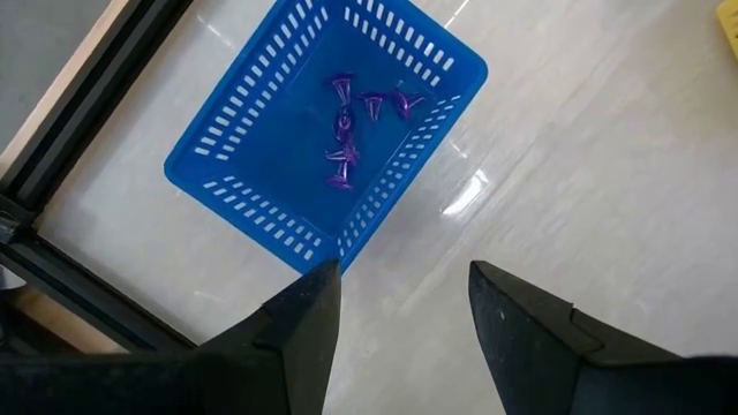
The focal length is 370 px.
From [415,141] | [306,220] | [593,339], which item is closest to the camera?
[593,339]

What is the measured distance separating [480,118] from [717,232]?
19.5 centimetres

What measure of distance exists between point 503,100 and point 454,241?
0.103 metres

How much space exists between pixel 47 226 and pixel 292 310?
0.280 metres

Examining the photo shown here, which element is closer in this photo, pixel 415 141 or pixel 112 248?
pixel 415 141

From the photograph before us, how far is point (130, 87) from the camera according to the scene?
0.250 metres

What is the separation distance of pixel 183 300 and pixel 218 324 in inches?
1.17

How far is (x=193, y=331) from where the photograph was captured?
0.266 m

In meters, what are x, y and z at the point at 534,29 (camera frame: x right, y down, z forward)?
(0.111, -0.125, 0.254)

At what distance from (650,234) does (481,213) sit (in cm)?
12.6

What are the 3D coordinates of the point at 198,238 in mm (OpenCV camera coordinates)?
(-121, 19, 261)

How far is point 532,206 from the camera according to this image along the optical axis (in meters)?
0.265

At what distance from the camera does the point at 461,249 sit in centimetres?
26.6

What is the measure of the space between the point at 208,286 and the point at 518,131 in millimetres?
244

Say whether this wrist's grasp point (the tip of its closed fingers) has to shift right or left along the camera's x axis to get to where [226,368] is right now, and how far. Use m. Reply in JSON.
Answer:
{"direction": "left", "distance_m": 0.026}

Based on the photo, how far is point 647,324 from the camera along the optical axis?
0.275m

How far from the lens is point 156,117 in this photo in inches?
9.94

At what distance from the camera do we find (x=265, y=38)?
19.7 cm

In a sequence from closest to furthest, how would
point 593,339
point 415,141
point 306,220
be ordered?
point 593,339
point 415,141
point 306,220

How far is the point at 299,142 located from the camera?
0.250 meters

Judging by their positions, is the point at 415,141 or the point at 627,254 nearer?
the point at 415,141

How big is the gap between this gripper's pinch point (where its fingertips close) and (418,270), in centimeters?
16.1

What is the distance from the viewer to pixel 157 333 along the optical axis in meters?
0.253

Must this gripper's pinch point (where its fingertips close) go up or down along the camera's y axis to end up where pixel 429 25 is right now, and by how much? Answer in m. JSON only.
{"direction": "up", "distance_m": 0.117}

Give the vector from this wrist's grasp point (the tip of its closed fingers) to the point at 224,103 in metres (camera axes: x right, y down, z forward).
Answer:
(-0.091, -0.078, 0.093)

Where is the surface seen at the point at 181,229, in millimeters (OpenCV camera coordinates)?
(-133, 13, 260)

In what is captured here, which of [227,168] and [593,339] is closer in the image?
[593,339]
